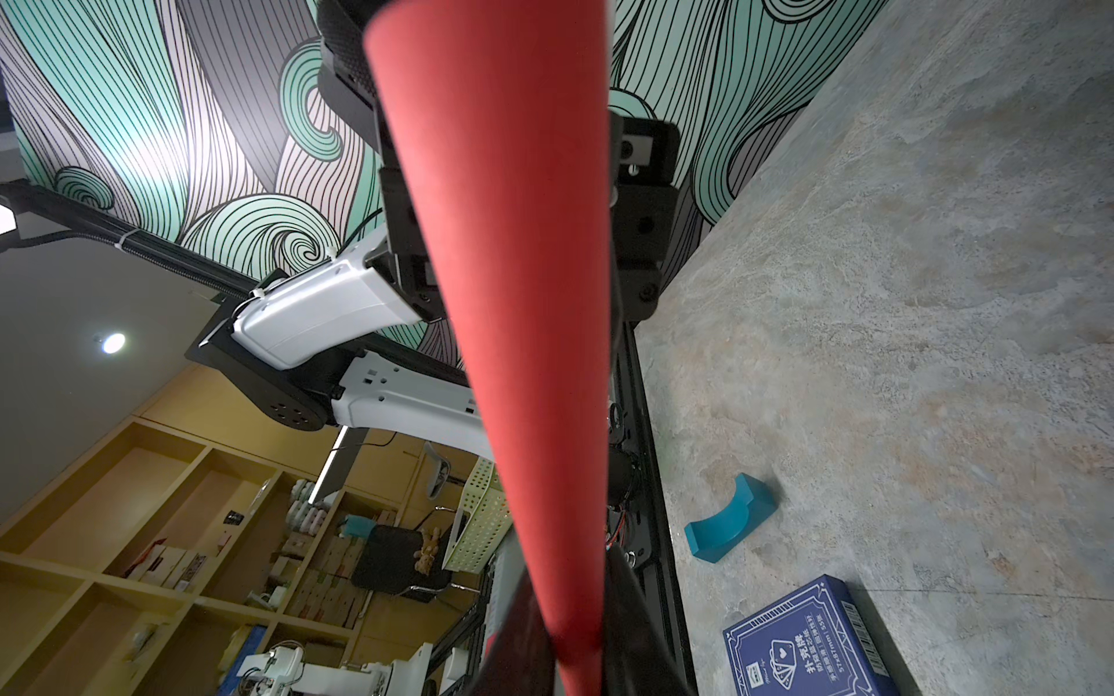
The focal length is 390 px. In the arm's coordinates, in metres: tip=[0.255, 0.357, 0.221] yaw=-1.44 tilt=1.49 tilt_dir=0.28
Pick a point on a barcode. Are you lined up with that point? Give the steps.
Barcode: at (849, 607)
Where the gripper would land if lowered vertically: below the picture
Offset right in the picture: about -0.051 m
Offset up in the picture: about 0.052 m
Picture right, in the arm's axes = (cos(yaw), sin(yaw)) = (cos(-1.44), sin(-1.44)) = (0.130, -0.991)
Picture up, in the arm's axes = (-sin(yaw), cos(yaw)) = (0.991, 0.130)
Move = offset right * picture right + offset up * picture up = -0.051 * (0.130, -0.991) + 0.052 * (0.991, 0.130) = (0.045, 0.057) m
New position = tip + move = (0.255, 0.357) + (0.045, 0.057) = (0.300, 0.414) m
Distance to move = sqrt(0.045^2 + 0.057^2) = 0.073 m
Lined up (within 0.02 m)? 0.073 >= 0.02, so no
